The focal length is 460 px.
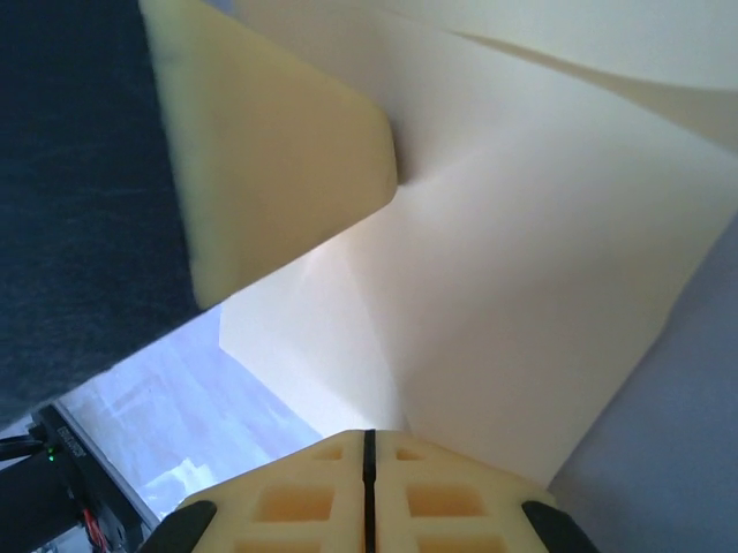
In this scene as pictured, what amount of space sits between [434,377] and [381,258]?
2.5 centimetres

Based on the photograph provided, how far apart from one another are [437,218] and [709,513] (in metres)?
0.056

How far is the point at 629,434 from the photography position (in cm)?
6.5

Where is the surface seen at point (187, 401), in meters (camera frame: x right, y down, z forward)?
(-0.070, 0.046, 0.173)

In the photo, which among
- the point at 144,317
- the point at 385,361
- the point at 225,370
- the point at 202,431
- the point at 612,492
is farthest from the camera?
the point at 202,431

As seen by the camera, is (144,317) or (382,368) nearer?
(144,317)

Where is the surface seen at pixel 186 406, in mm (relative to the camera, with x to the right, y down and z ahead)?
(-71, 49, 176)

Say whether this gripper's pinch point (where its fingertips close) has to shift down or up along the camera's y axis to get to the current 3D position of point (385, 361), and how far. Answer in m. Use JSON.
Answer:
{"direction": "up", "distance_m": 0.019}

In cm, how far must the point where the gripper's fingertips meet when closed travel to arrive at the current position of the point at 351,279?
3.6

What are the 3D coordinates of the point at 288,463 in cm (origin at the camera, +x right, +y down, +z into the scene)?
(-1.3, 3.1, 7.6)

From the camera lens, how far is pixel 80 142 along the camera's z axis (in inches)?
1.67

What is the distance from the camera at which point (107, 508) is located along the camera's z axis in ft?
0.955

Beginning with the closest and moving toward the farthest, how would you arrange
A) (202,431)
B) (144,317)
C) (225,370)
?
(144,317), (225,370), (202,431)

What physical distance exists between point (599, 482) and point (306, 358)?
0.068 meters

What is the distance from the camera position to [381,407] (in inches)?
3.91

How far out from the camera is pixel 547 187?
0.063 m

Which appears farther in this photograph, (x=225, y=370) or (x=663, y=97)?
(x=225, y=370)

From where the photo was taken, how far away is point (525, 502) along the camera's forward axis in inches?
2.50

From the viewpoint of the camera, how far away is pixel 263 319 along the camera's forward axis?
4.75 inches

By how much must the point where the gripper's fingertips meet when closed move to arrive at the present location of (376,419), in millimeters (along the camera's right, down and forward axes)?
(1, -4, 8)

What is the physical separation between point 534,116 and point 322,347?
2.69 inches

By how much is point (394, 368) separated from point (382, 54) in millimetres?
58

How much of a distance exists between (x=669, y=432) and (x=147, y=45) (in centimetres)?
7.8

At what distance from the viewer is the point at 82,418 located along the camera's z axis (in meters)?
0.308

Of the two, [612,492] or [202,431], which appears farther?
[202,431]

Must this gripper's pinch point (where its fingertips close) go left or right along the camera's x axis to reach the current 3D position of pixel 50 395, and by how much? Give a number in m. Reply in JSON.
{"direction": "left", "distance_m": 0.033}

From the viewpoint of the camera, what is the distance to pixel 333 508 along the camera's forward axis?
64mm
